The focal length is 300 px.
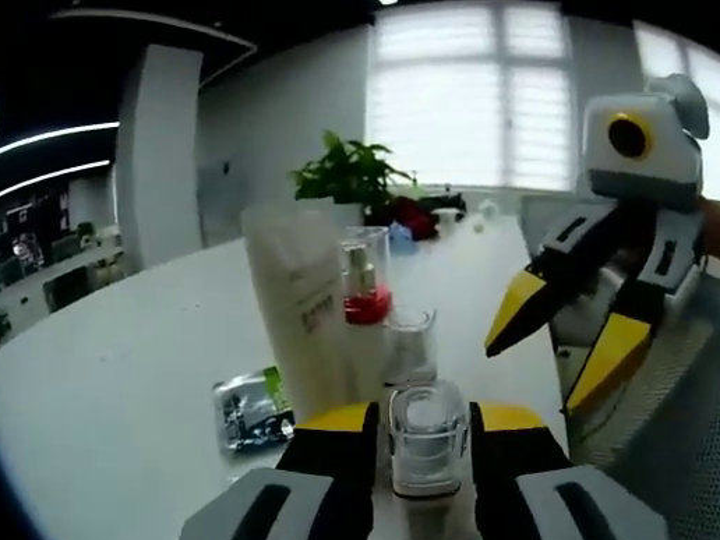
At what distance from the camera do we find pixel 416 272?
0.62m

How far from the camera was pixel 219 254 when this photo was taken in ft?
3.15

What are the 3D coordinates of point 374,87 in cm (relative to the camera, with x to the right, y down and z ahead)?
(5.7, -152.1, 213.6)

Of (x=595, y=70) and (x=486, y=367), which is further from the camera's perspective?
(x=595, y=70)

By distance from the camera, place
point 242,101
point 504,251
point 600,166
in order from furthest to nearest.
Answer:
point 242,101
point 504,251
point 600,166

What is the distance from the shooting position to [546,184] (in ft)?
5.96

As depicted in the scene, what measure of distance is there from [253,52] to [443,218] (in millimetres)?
2878

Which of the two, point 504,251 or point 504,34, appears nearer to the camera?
point 504,251

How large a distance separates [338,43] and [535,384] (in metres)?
2.91

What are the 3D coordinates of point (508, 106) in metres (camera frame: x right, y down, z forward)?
(1.054, -1.252, 1.773)

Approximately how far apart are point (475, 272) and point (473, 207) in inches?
57.85

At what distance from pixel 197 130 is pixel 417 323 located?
151.48 inches

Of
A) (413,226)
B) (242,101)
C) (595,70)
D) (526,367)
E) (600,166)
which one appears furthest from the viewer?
(242,101)

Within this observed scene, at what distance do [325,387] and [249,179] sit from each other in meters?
3.02

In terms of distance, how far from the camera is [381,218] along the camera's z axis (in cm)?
100.3

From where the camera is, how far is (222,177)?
286.8cm

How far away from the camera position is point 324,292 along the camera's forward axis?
130mm

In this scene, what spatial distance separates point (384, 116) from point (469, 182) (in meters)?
0.88

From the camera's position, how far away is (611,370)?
7.7cm

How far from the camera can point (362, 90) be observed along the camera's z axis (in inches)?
85.13

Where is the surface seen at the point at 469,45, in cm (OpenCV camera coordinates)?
(76.6, -181.3, 173.8)

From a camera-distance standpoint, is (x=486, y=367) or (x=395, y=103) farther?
(x=395, y=103)

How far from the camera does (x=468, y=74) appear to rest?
182.4 centimetres
